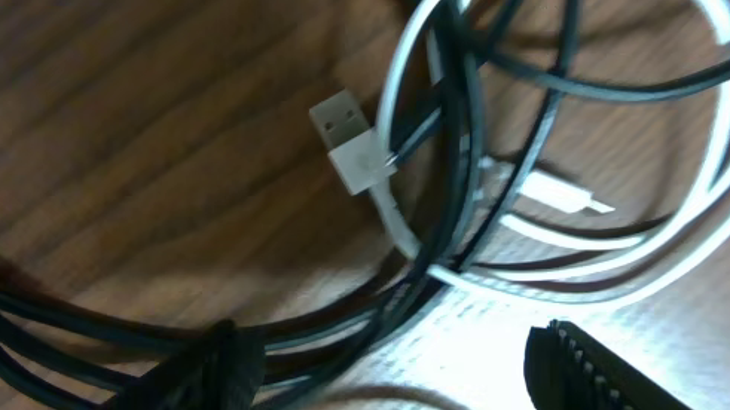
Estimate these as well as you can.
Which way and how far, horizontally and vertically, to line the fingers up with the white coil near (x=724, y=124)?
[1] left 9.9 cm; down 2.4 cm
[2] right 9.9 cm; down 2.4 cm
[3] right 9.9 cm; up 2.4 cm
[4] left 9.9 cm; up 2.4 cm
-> [3]
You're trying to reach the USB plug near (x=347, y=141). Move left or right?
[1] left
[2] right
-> [1]
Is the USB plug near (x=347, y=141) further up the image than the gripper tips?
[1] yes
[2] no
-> [1]
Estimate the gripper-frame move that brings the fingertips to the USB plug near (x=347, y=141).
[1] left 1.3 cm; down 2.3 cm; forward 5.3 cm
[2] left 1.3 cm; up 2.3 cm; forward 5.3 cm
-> [2]
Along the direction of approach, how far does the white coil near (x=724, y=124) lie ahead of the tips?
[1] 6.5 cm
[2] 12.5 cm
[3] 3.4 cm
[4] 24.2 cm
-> [1]
